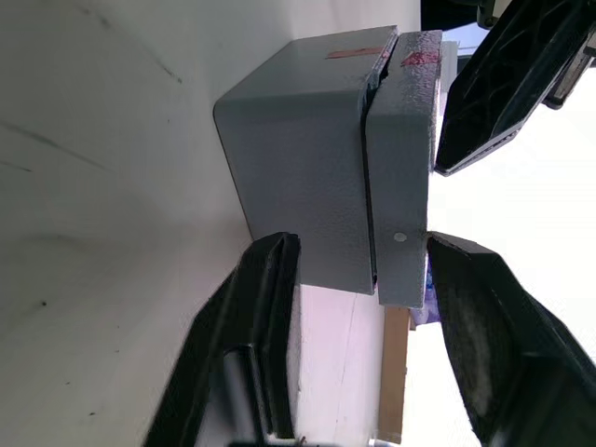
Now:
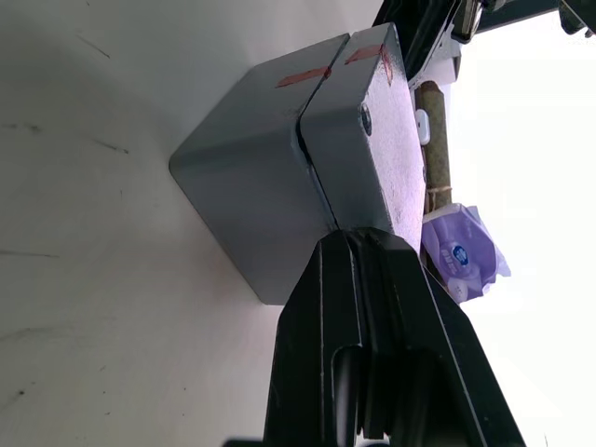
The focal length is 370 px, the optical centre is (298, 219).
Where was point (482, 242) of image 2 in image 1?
hidden
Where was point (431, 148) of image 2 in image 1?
hidden
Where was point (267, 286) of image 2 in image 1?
hidden
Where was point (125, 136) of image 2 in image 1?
[181, 66]
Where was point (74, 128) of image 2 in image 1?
[142, 40]
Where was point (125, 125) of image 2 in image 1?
[183, 55]
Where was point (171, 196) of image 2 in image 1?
[209, 140]
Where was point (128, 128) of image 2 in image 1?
[186, 59]
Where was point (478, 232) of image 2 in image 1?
hidden
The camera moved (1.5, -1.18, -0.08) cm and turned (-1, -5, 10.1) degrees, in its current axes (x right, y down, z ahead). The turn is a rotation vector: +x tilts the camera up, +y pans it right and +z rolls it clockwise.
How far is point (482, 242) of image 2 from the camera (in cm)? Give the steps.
In image 1: hidden, so can't triangulate
Estimated depth ≈ 50.8 cm
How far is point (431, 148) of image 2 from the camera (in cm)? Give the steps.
In image 1: hidden, so can't triangulate
Estimated depth ≈ 65.3 cm
